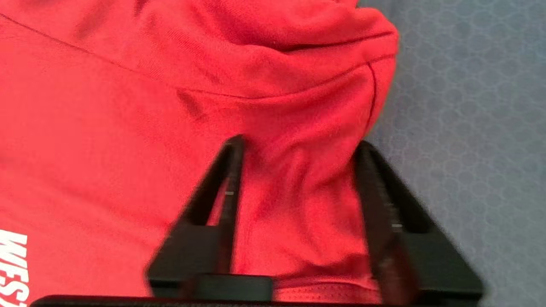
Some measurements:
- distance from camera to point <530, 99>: 11.3 cm.
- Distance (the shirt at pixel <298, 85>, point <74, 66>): 10.3 cm.
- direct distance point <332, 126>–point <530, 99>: 8.7 cm.
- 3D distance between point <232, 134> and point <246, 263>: 5.6 cm.
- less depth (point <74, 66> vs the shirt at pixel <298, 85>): The shirt at pixel <298, 85>.
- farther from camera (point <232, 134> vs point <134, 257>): Point <134, 257>.
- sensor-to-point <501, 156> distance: 12.0 cm.
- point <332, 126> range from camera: 10.0 cm.
